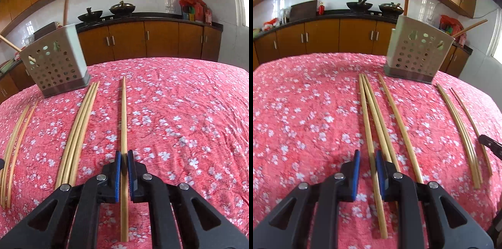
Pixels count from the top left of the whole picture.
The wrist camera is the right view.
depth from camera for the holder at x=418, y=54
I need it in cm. It's 20.4 cm away.
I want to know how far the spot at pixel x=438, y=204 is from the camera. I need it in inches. Roughly 1.9 in from the viewpoint.
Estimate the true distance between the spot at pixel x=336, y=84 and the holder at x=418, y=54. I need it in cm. Estimated: 17.7 cm.
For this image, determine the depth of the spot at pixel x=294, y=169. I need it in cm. Depth: 9.8 cm.
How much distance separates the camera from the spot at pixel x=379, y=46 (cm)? The spot at pixel x=379, y=46 sits about 111.3 cm away.
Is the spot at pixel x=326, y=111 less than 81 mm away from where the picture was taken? No
